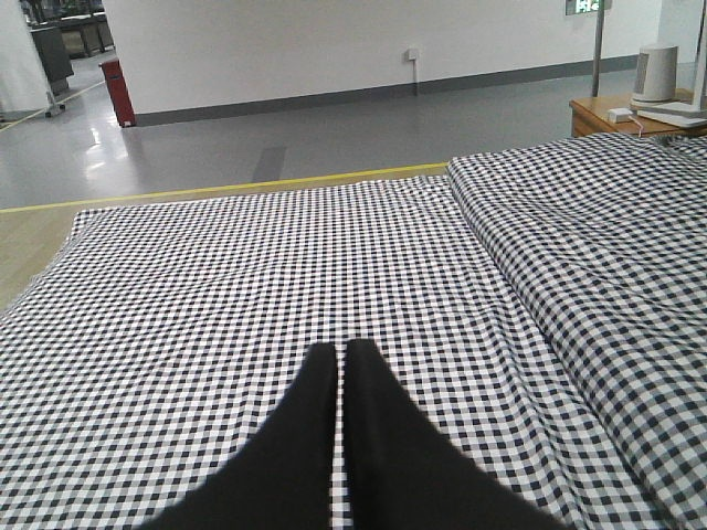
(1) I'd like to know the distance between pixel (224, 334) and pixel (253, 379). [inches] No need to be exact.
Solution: 6 inches
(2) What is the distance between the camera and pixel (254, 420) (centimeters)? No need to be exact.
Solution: 74 centimeters
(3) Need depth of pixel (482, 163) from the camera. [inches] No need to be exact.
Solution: 53 inches
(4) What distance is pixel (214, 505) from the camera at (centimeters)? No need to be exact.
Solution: 6 centimeters
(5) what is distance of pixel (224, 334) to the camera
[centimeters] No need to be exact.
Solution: 93 centimeters
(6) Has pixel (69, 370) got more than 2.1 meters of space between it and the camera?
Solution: Nope
